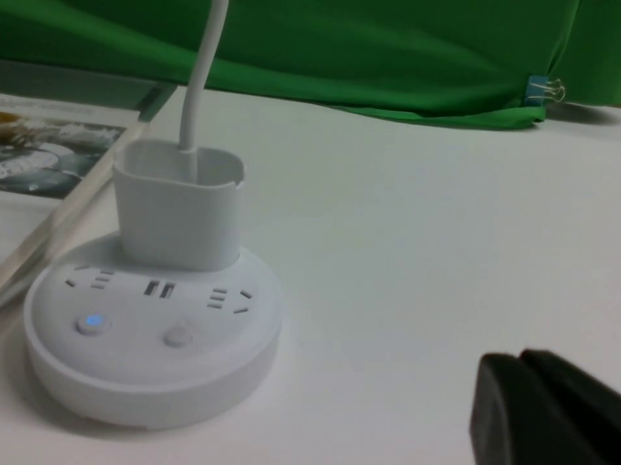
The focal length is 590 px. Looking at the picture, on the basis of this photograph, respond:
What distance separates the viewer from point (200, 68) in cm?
30.3

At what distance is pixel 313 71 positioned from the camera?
660 millimetres

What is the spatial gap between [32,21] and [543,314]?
0.58 metres

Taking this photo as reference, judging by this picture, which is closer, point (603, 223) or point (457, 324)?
point (457, 324)

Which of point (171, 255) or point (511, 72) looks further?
point (511, 72)

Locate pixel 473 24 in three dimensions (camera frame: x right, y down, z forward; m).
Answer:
(0.168, -0.215, 0.613)

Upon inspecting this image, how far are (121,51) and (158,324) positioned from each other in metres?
0.45

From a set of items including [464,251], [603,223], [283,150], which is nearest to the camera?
[464,251]

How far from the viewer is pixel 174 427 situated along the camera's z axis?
0.911 ft

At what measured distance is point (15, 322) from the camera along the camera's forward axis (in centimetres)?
32.2

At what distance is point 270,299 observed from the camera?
0.32m

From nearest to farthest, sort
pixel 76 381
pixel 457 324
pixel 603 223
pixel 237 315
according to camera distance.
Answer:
pixel 76 381 < pixel 237 315 < pixel 457 324 < pixel 603 223

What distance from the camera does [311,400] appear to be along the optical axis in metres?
0.30

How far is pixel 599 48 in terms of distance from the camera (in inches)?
24.54

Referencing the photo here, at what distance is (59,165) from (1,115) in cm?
10.0

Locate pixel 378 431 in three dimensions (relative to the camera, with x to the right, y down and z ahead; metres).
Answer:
(0.034, 0.099, 0.291)

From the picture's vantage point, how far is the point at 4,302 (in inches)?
12.31

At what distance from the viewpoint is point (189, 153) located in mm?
324

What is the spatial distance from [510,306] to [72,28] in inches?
21.00

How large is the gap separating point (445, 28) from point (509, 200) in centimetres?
21.4

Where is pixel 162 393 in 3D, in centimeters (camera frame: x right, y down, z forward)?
(-6.7, 7.3, 26.4)

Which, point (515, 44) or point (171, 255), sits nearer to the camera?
point (171, 255)

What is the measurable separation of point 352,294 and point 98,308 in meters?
0.16
